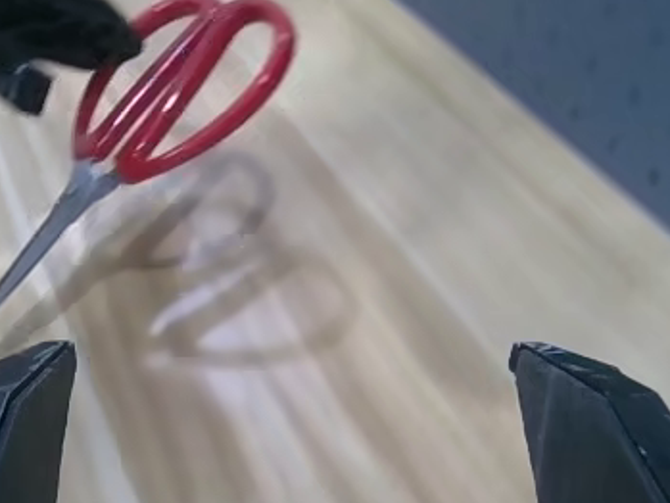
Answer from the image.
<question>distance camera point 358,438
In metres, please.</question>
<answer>0.251 m</answer>
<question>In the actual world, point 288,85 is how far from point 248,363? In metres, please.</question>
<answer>0.180 m</answer>
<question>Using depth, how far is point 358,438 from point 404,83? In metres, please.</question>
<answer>0.208 m</answer>
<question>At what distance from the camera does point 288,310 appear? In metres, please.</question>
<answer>0.292 m</answer>
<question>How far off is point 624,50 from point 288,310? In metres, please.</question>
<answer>0.163 m</answer>
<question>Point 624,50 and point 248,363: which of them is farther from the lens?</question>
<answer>point 624,50</answer>
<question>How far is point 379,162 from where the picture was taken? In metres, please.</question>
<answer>0.357 m</answer>
